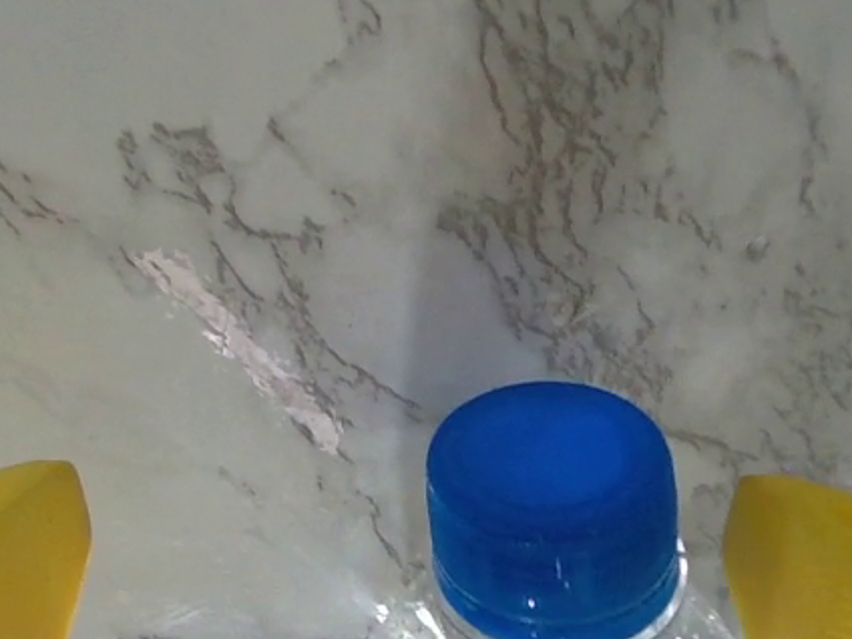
Side offset from my fingertips to the blue cap? Round it.
Answer: 0.02 m right.
Side of the blue-capped bottle with respect to the end effector: left or right?
Answer: Right.
